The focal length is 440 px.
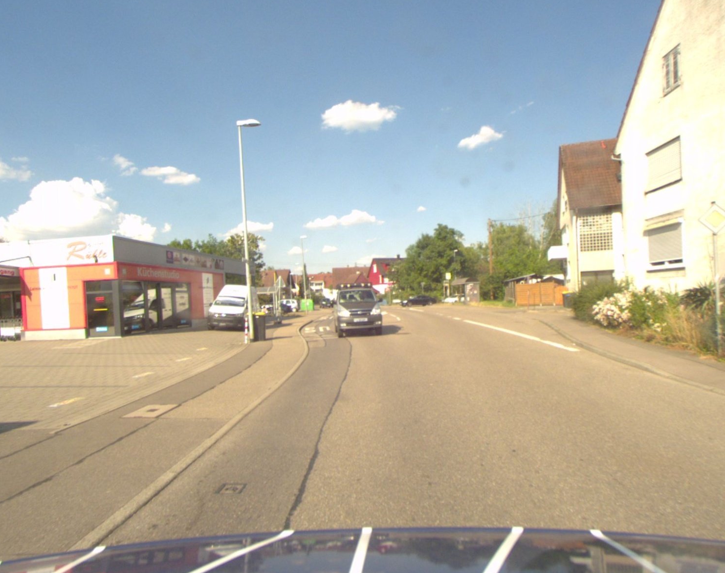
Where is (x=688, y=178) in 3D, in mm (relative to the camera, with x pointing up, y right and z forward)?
(3283, 9976, 13640)

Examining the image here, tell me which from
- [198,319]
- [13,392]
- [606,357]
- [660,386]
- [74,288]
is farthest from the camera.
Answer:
[198,319]

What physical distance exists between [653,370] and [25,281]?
22.8 m

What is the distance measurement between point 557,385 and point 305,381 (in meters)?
4.83

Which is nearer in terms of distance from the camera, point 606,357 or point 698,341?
point 698,341

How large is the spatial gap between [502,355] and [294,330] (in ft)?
47.4

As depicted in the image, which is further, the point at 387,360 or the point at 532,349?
the point at 532,349

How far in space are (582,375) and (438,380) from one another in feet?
9.52

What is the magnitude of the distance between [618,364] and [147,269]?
758 inches

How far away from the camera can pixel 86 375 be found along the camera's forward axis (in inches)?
413

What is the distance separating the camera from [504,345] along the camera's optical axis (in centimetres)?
1411

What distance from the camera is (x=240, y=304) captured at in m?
23.4

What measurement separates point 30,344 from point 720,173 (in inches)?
988

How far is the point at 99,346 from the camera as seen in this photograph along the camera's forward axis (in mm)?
16385

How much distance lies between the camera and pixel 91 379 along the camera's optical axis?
988 cm

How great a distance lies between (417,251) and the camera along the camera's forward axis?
234ft

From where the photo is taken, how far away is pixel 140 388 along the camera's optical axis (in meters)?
8.70

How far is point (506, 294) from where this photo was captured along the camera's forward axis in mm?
45298

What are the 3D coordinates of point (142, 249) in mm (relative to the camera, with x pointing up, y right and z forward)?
(1843, -11165, 22791)

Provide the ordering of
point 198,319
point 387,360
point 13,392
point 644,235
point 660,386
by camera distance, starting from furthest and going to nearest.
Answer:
point 198,319
point 644,235
point 387,360
point 13,392
point 660,386

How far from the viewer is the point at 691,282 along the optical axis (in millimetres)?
13506

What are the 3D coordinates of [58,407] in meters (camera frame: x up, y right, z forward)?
(-2.01, -5.00, 7.31)

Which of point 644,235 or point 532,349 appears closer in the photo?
point 532,349
